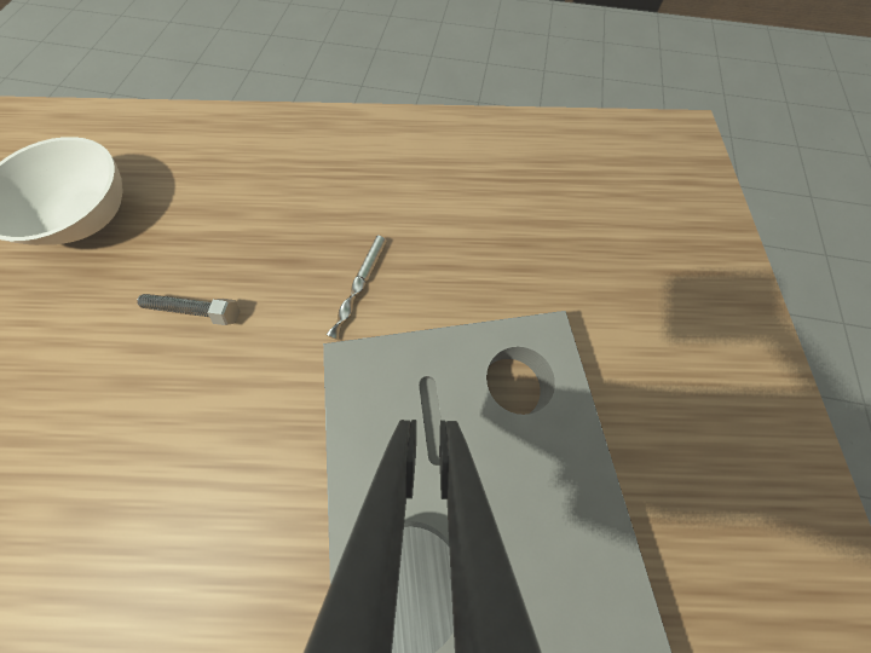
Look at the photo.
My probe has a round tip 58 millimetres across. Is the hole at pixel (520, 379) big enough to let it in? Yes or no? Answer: No
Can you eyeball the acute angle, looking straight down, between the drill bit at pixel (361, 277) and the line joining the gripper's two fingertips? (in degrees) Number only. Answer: 71
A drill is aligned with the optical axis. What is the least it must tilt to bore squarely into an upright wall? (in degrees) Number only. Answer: 69
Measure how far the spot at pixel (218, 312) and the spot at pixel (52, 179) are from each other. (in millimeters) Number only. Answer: 188
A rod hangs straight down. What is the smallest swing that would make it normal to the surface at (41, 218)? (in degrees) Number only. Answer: 29
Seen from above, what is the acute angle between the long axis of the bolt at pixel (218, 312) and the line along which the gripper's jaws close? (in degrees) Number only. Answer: 7
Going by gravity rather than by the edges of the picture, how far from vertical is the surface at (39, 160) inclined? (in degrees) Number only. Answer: 25
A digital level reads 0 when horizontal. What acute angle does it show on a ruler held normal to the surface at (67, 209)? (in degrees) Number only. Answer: 90
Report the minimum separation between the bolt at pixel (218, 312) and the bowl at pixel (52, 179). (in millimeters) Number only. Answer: 61
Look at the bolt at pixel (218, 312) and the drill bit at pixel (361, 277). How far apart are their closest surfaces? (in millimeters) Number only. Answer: 63
